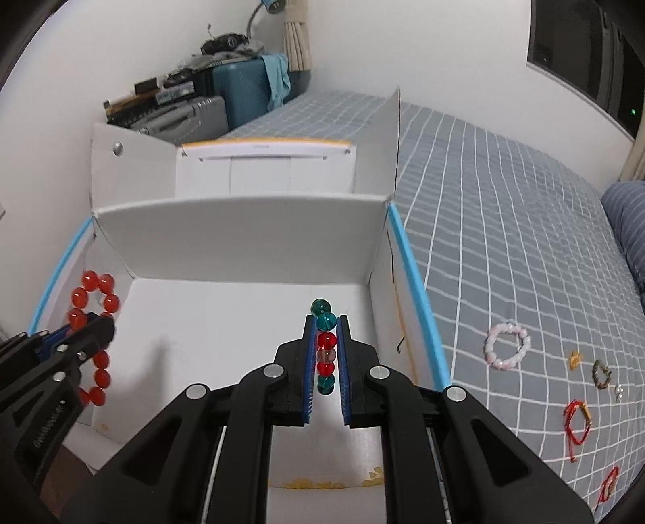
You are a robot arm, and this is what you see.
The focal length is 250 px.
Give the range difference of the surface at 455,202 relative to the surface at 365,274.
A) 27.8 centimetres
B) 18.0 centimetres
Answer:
B)
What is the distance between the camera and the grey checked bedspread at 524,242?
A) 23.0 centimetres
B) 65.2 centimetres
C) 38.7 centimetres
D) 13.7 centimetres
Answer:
C)
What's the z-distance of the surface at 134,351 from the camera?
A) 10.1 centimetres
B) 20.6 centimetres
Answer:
B)
